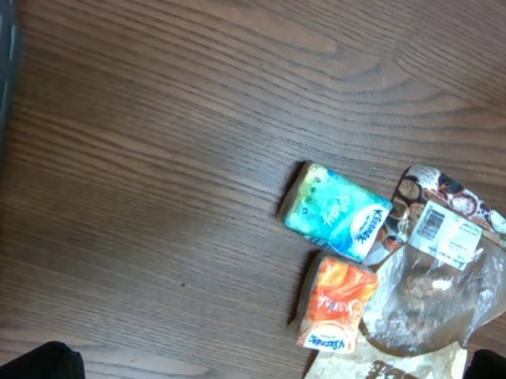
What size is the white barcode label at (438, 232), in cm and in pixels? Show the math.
True size ≈ 4.8 cm
Endpoints: (418, 222), (473, 249)
Size in the image = √((473 − 418)² + (249 − 222)²) = 61 px
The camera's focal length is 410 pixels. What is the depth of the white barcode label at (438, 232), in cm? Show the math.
Distance = focal length × true size / size in the image = 410 × 4.8 / 61 = 32.3 cm
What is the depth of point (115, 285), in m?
0.314
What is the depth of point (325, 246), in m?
0.315
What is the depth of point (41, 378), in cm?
8.2
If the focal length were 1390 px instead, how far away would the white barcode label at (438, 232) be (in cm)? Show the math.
Distance = focal length × true size / size in the image = 1390 × 4.8 / 61 = 109.4 cm
